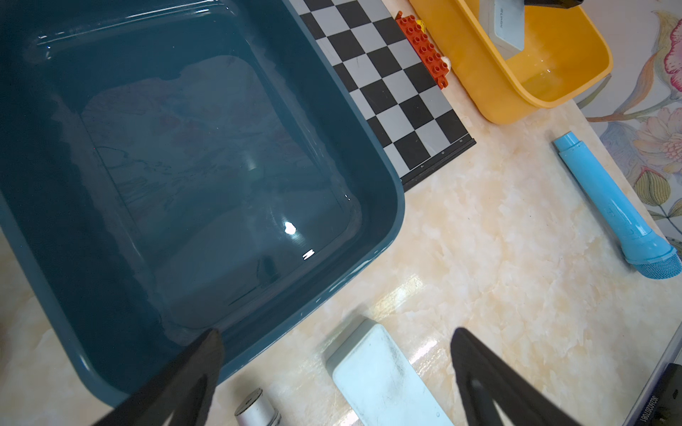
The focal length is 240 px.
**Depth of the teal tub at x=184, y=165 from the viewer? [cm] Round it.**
23 cm

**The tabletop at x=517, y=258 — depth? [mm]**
320 mm

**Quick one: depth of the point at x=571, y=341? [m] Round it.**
0.31 m

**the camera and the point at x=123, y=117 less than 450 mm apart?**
Yep

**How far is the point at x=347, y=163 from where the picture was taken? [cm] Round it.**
26 cm

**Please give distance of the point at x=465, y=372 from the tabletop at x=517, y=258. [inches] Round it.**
12 in

